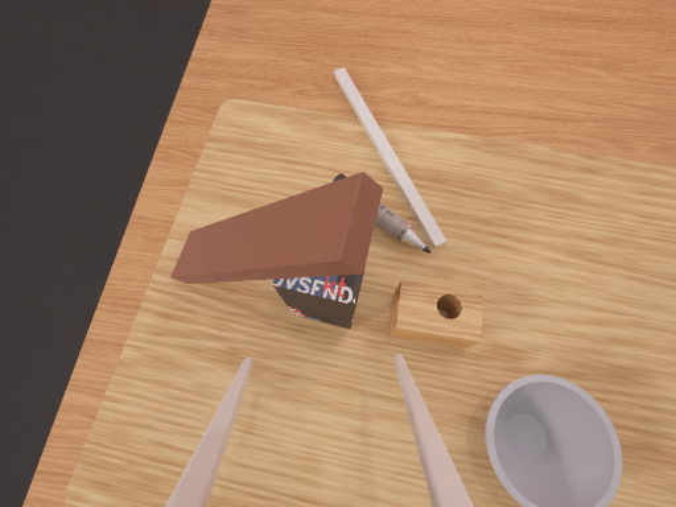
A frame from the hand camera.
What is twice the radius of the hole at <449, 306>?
0.019 m
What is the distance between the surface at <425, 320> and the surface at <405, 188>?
0.138 m
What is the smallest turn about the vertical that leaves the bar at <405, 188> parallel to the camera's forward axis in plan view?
22°
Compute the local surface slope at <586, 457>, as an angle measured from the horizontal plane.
59°
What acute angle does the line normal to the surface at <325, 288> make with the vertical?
0°
